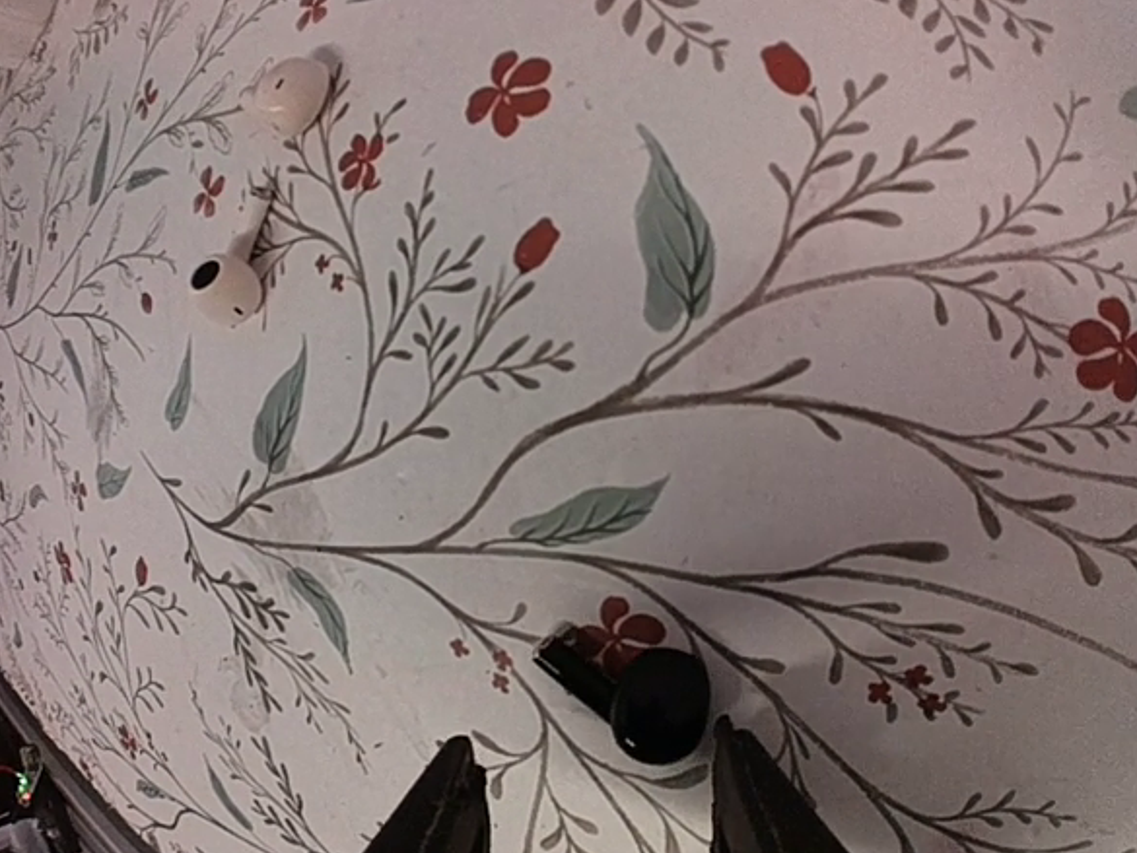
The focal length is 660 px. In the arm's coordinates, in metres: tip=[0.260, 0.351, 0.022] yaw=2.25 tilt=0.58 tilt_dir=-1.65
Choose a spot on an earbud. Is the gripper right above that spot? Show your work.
Earbud: pixel (226, 286)
Going straight down, the gripper lands at: (613, 744)
Offset right in the image: about -0.085 m
Offset up in the image: about 0.081 m
Image right, in the arm's axes = (cos(yaw), sin(yaw)) = (cos(2.25), sin(2.25)) = (-0.628, 0.778)
Image up, in the arm's axes = (-sin(yaw), cos(yaw)) = (-0.778, -0.628)
Move = offset right * image right + offset up * image up = -0.085 * (-0.628, 0.778) + 0.081 * (-0.778, -0.628) = (-0.010, -0.117) m
New position = tip + move = (0.260, 0.351) + (-0.010, -0.117) = (0.250, 0.234) m
Distance to move = sqrt((-0.010)^2 + (-0.117)^2) = 0.117 m
Lined up (within 0.02 m)? 0.117 >= 0.02, so no
